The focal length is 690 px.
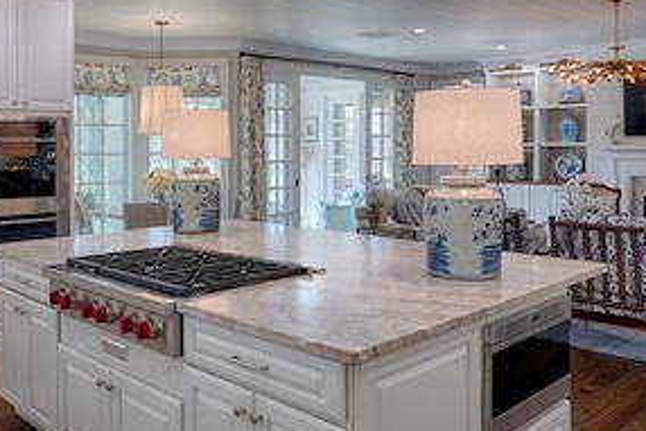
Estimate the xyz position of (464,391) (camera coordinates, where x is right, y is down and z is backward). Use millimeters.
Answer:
(404, 512, -2109)

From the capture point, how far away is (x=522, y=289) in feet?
7.48

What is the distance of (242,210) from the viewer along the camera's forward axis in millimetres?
7271

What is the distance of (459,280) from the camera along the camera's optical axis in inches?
94.7

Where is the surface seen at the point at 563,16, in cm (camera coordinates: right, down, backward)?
(215, -181, -643)

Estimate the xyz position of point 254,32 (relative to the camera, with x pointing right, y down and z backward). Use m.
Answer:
(-0.70, -1.82, -6.75)

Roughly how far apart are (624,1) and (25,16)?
4623 mm

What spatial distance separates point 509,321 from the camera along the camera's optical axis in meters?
2.26

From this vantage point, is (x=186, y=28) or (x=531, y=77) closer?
(x=186, y=28)

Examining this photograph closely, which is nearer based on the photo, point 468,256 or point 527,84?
point 468,256

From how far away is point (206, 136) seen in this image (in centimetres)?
350

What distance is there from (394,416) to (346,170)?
7530 mm

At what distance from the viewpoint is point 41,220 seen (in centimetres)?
465

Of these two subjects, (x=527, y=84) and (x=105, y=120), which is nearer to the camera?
(x=105, y=120)

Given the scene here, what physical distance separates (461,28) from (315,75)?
2.12 m

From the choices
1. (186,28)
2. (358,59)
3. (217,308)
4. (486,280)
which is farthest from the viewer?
(358,59)

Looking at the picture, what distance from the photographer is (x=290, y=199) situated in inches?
326

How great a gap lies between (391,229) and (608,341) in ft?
7.57

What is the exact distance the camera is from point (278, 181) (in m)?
8.14

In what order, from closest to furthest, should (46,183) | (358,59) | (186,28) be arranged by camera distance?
(46,183)
(186,28)
(358,59)

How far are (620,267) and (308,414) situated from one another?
3.36m

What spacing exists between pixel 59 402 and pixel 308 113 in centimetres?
685

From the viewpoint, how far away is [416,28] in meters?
6.75
